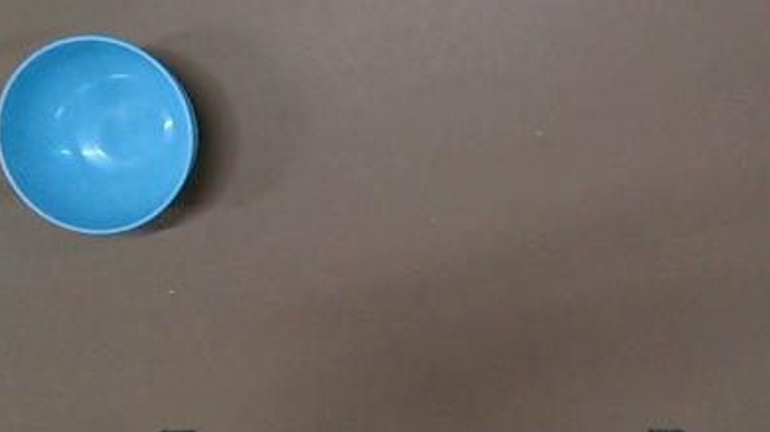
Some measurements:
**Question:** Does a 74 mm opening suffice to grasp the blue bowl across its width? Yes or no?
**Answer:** No.

